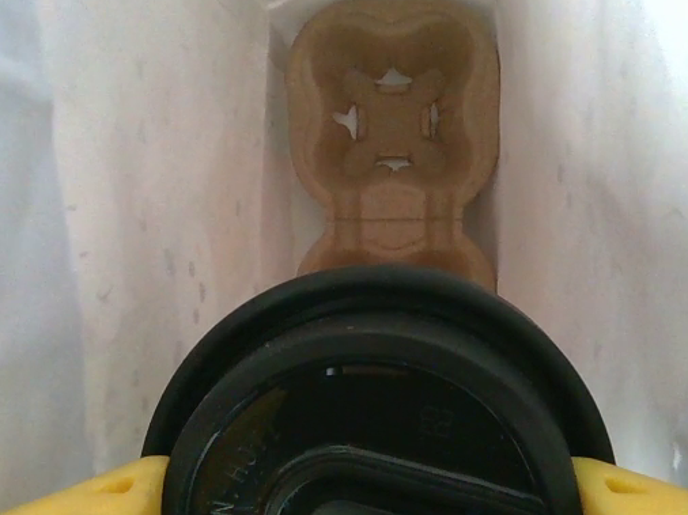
sensor-to-point at 295,435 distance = 8.1 cm
the point at 279,393 distance from lens = 8.2 cm
the point at 479,378 camera range = 7.7 cm
the point at 544,481 camera depth = 7.5 cm
